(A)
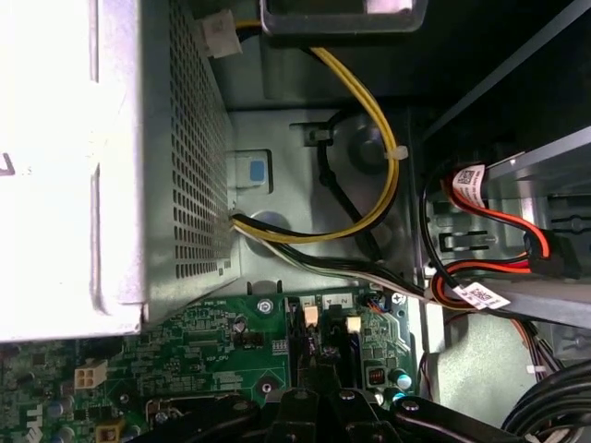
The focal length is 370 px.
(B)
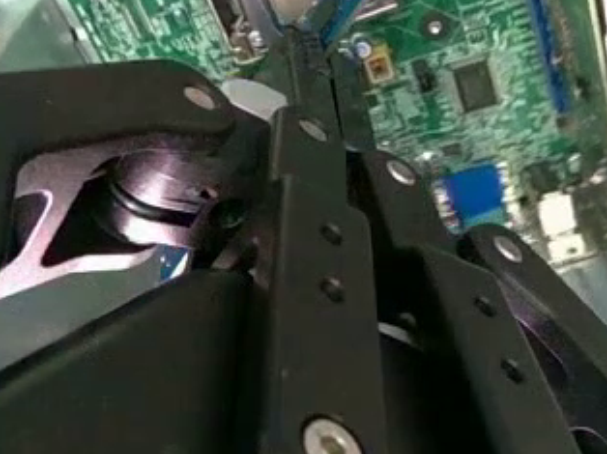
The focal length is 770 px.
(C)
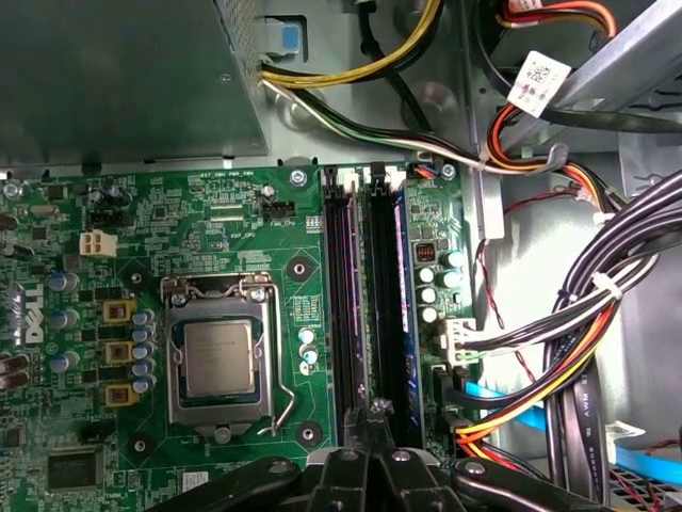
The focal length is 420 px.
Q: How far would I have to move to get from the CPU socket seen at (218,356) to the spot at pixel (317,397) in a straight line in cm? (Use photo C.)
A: Estimated: 4.8 centimetres.
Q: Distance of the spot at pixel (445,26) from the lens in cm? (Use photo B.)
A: Estimated at 28.4 centimetres.
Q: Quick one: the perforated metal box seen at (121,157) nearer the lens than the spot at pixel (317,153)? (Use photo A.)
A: Yep
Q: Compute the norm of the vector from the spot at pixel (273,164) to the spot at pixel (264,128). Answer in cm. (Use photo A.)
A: Close to 2.3 centimetres.
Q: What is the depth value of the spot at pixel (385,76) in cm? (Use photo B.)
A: Roughly 28.9 centimetres from the viewpoint.
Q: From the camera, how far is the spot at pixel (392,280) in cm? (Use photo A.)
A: Around 19.6 centimetres.
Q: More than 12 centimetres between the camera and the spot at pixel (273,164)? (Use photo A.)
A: Yep
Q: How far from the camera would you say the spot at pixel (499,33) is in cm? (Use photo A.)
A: It's about 14.3 centimetres away.
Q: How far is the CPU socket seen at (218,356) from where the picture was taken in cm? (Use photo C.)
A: 18.8 centimetres from the camera.
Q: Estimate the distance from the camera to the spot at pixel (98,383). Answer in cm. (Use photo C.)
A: 18.9 centimetres.
